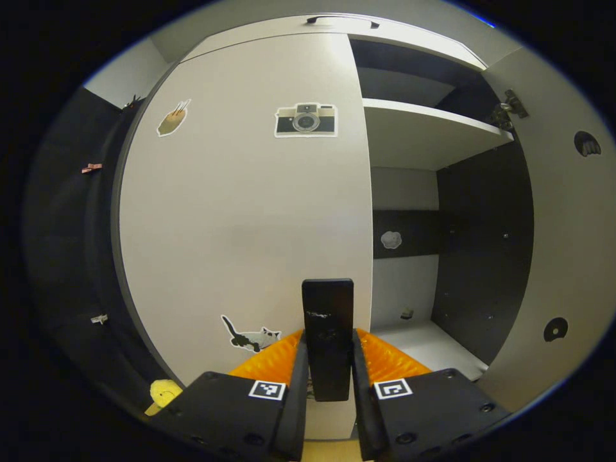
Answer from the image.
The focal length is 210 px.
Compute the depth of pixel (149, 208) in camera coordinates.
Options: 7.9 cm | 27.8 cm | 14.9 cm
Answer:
14.9 cm
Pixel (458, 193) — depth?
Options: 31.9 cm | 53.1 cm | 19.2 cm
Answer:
31.9 cm
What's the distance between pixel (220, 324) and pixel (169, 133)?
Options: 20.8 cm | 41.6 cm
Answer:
20.8 cm
